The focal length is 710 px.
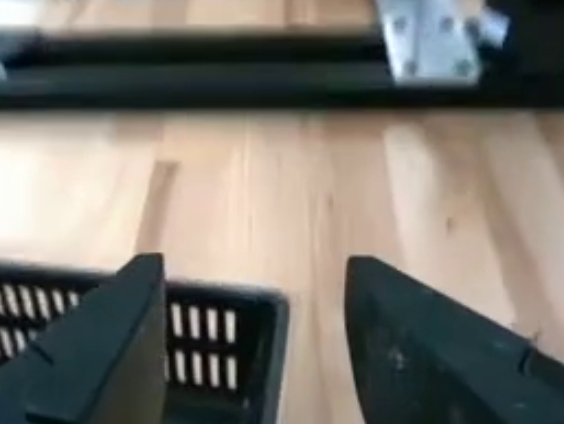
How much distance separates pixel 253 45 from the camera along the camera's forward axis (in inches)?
18.33

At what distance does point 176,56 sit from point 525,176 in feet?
0.75

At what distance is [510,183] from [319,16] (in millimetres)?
207

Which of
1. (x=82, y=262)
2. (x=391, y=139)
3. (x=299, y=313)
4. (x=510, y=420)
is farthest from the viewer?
(x=391, y=139)

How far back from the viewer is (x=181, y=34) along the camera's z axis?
1.571 ft

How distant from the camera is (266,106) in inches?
17.36

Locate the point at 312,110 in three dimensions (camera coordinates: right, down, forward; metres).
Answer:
(0.018, -0.063, 0.441)

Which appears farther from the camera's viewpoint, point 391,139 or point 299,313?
point 391,139

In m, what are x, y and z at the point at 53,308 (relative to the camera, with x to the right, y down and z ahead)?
(-0.091, 0.038, 0.277)

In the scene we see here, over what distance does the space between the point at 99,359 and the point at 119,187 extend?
327 mm

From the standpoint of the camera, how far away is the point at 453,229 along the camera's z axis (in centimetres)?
36.5

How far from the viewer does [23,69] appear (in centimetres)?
45.8

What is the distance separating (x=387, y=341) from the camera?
9.1 cm

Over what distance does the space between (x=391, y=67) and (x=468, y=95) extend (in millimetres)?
48

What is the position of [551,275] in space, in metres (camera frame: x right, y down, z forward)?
(0.121, 0.028, 0.343)

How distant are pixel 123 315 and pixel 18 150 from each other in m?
0.36

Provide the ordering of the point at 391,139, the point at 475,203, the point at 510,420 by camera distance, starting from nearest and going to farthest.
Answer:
the point at 510,420
the point at 475,203
the point at 391,139

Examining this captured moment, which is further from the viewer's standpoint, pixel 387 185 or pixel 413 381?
pixel 387 185

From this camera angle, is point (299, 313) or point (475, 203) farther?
point (475, 203)

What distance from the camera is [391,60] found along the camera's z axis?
0.45m

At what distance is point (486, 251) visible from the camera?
35.5 centimetres

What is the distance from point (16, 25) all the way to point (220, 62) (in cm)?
17.3

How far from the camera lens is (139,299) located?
8.7 centimetres
